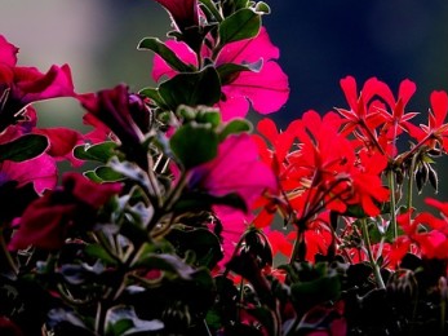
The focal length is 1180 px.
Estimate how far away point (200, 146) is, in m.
0.498
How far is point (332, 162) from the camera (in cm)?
60.9
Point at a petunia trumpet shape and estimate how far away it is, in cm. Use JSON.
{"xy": [243, 83], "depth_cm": 65.3}
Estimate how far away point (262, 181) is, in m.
0.511
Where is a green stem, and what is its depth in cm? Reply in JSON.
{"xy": [371, 256], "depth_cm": 63.6}
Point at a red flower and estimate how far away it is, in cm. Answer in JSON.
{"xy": [62, 212], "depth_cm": 50.4}
